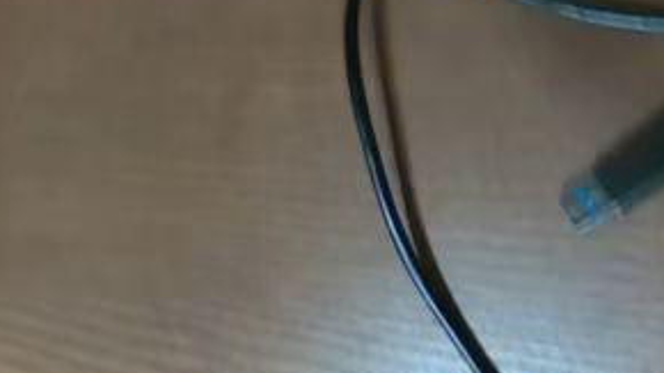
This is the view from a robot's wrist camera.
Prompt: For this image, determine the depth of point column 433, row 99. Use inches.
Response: About 8.8 in from the camera.

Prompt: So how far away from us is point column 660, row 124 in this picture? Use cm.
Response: Roughly 19.9 cm.

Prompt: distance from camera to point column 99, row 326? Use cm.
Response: About 28.2 cm.

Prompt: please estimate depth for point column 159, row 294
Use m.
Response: Maybe 0.270 m.

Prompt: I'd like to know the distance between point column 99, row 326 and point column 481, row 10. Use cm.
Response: About 18.0 cm, straight-line.

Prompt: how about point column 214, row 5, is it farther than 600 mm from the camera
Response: No.

